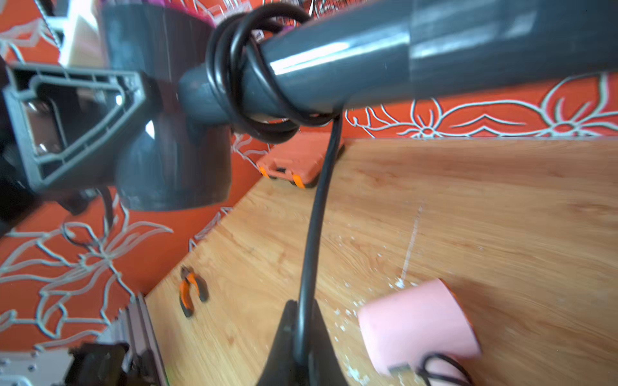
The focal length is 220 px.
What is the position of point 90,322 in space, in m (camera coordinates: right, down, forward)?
(-0.555, 0.330, 0.566)

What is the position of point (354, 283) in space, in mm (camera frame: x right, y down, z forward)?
(89, 152, 372)

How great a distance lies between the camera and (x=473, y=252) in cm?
32.6

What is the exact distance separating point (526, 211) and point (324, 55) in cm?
43.2

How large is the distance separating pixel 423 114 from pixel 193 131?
1.926ft

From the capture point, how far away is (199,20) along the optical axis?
0.126 m

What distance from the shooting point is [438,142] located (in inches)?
20.72

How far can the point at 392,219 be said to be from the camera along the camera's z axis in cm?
42.7

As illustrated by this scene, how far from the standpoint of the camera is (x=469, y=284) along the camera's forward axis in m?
0.299

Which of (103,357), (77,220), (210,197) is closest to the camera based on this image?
(210,197)

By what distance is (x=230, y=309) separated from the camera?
44.6cm

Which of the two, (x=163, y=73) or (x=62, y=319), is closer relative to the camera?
(x=163, y=73)

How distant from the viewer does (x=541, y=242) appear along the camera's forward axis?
11.72 inches

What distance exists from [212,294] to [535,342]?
0.535 m

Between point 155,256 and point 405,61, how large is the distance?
0.781 meters

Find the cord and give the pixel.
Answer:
(319, 200)

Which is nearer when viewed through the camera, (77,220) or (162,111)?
(162,111)

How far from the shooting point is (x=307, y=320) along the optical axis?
71mm
